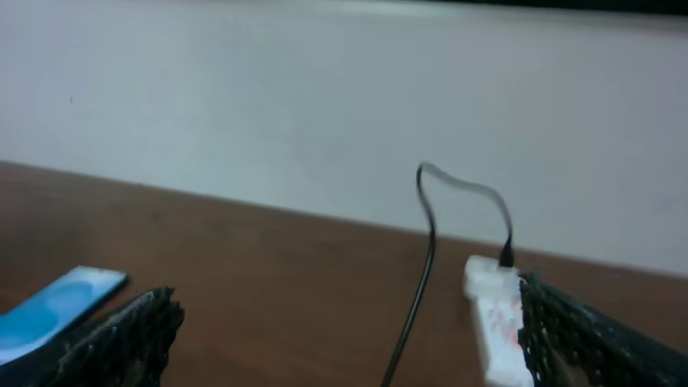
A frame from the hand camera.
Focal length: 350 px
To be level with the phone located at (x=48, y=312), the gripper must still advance twenty-one centimetres.
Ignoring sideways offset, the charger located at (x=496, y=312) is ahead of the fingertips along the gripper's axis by twenty-four centimetres.
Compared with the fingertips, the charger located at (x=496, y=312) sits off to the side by eighteen centimetres to the right.
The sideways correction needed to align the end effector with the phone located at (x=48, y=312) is thirty-one centimetres to the left.
